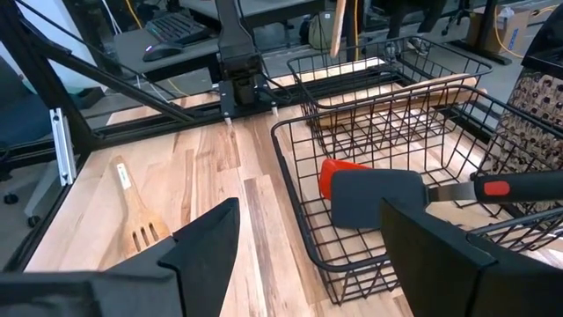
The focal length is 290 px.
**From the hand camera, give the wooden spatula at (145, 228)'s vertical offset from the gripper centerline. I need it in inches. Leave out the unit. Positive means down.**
7.3

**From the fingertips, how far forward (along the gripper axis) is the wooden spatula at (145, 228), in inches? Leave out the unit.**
10.0

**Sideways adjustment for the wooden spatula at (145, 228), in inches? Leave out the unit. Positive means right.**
-8.6

